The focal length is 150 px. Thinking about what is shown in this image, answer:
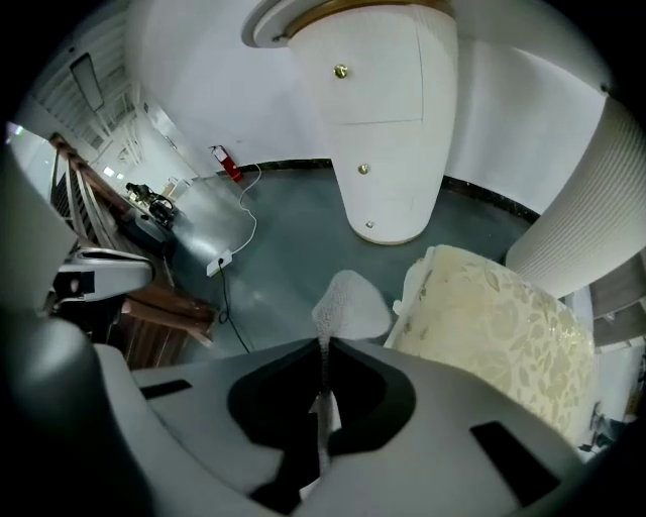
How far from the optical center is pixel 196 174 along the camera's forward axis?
246.0cm

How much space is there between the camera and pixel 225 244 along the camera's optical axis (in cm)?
102.5

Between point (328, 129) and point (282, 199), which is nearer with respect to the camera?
point (328, 129)

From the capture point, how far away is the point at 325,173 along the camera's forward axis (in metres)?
1.026

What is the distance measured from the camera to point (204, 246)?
1134 millimetres

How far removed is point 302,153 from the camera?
1.011 meters

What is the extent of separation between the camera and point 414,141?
0.256 meters

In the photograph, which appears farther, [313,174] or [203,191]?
[203,191]

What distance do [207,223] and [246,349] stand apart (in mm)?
1363

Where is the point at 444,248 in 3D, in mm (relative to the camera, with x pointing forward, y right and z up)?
(163, 151, 17)

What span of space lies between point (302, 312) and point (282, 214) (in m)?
0.652

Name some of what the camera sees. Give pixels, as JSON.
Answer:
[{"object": "white cloth", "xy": [347, 302]}, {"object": "seat", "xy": [505, 324]}]

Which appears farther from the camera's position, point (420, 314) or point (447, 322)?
point (420, 314)

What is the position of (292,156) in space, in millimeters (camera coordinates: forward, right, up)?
(1075, -262, 856)

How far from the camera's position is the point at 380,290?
0.567 metres

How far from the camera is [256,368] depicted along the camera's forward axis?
0.198 feet

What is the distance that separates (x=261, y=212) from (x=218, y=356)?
96.6 cm

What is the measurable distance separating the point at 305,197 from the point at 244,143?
3.159 ft
